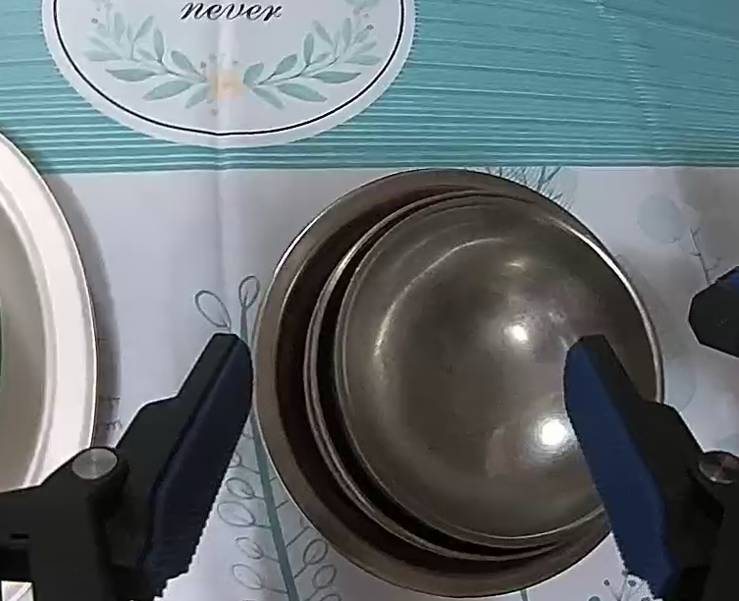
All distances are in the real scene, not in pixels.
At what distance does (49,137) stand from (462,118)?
20.0 cm

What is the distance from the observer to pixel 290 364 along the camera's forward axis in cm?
17.6

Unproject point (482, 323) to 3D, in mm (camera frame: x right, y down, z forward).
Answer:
(33, 7, 177)

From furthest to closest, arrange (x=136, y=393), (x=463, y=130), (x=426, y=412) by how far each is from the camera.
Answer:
1. (x=463, y=130)
2. (x=136, y=393)
3. (x=426, y=412)

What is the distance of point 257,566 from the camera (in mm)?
208

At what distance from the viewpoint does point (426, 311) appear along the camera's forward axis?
0.572 ft

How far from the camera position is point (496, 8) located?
326 mm

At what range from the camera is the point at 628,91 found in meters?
0.334

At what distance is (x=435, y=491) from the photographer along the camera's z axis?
16.3 centimetres

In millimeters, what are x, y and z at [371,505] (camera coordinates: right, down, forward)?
(0, 57, 163)

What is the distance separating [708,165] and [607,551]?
24.3 centimetres

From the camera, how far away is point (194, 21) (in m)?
0.269

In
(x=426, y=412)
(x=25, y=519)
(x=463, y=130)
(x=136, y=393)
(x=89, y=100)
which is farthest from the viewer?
(x=463, y=130)

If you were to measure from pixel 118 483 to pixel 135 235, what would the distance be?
17.4 cm

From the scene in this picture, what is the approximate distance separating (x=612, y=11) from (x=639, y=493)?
0.379m

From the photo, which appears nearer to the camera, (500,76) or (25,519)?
(25,519)

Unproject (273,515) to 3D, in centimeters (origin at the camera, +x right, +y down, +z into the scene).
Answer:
(-3.6, 8.1, 21.6)

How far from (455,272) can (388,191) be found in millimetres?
43

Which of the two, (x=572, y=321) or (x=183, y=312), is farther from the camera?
(x=183, y=312)

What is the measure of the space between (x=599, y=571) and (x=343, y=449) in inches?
6.09

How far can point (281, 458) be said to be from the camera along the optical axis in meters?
0.173

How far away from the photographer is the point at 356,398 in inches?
6.48

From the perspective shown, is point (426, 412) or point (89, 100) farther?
point (89, 100)
